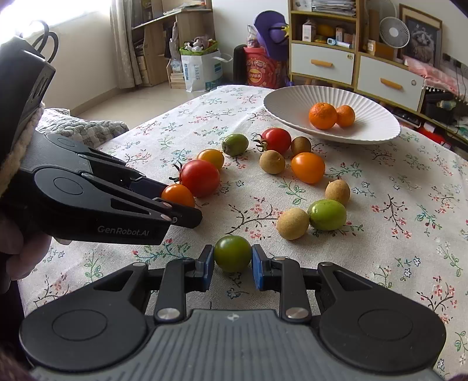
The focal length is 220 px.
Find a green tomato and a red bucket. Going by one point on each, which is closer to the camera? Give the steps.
Green tomato: pixel (233, 250), depth ≈ 13.6 cm
Red bucket: pixel (263, 70), depth ≈ 121.3 cm
Compare the depths: 13.6 < 121.3
Closer: green tomato
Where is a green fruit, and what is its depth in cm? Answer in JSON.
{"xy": [327, 214], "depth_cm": 16.4}
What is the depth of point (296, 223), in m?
0.165
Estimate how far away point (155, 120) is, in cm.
38.4
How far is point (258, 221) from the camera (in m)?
0.194
